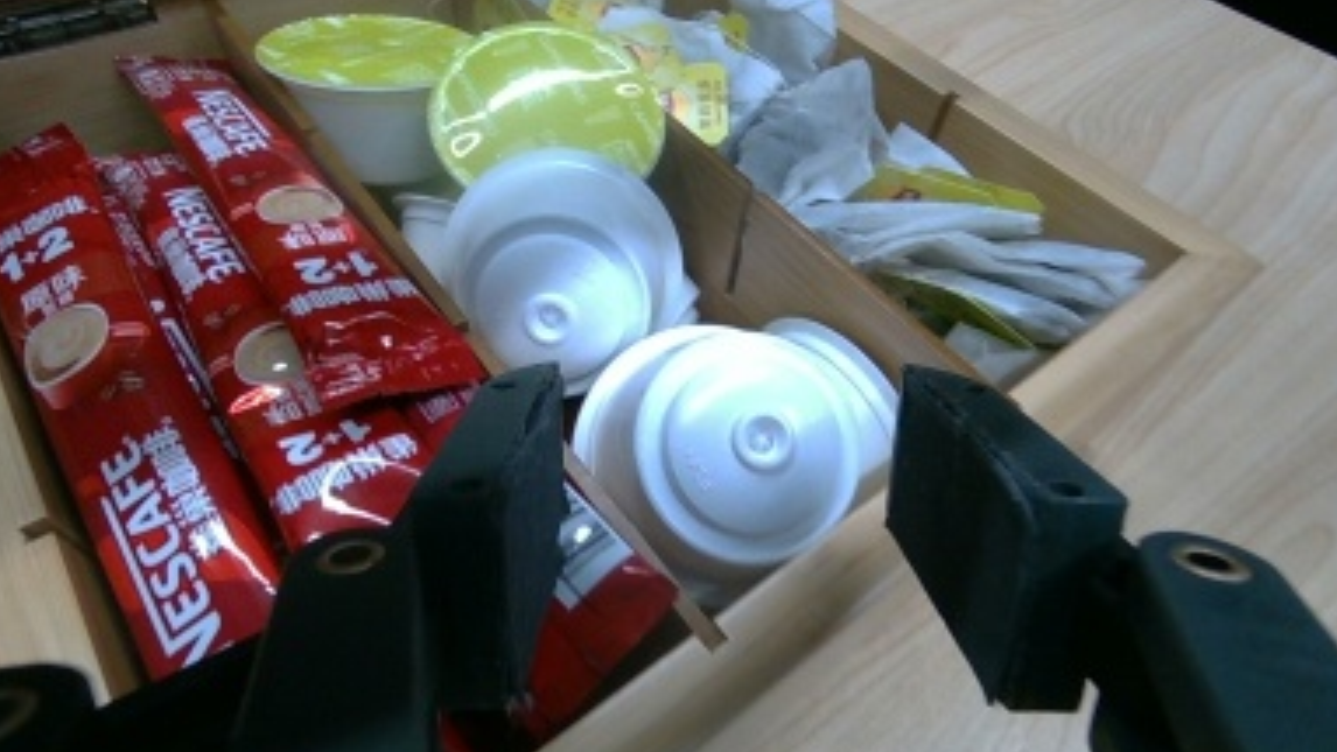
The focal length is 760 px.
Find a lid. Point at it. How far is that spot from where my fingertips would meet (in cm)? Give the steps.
Where the fingertips would meet: at (719, 432), depth ≈ 11.4 cm
Lid: at (544, 85), depth ≈ 17.4 cm
Ahead = object depth - fingertip depth = 17.4 - 11.4 = 6.0 cm
Right of the fingertips ≈ -3.5 cm
Down from the fingertips ≈ -7.6 cm
Total distance = sqrt(ahead^2 + right^2 + down^2) = sqrt(6.0^2 + (-3.5)^2 + (-7.6)^2) = 10.3 cm
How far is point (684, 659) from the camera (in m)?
0.105
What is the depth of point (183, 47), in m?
0.199
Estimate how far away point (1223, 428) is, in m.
0.230
